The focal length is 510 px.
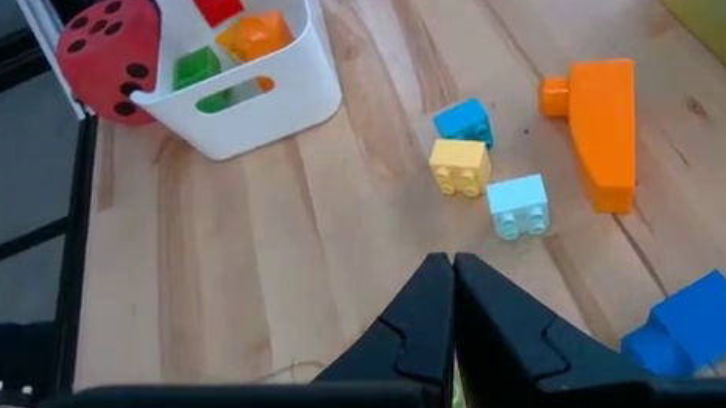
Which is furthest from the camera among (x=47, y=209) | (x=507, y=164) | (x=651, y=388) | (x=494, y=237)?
(x=47, y=209)

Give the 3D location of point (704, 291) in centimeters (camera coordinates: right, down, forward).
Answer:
(15.9, 4.1, 22.1)

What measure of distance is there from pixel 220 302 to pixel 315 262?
0.228 feet

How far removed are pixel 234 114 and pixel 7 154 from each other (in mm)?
2150

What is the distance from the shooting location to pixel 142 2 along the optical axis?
1.455 ft

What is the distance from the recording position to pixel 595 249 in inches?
11.02

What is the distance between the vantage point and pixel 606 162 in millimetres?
271

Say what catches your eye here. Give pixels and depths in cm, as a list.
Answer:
- white plastic bin (267, 80): 36.5 cm

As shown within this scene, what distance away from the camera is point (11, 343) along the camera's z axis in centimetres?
39.0

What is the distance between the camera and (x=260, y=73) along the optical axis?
1.161ft

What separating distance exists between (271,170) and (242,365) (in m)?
0.146

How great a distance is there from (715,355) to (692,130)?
0.152 meters

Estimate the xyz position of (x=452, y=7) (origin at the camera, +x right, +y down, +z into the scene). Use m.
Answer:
(0.077, -0.169, 0.426)

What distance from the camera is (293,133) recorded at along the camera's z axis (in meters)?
0.405

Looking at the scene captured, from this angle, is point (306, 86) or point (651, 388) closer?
point (651, 388)

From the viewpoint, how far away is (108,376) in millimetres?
348

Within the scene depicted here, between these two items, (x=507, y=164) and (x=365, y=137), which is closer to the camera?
(x=507, y=164)

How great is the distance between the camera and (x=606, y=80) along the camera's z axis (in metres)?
0.297
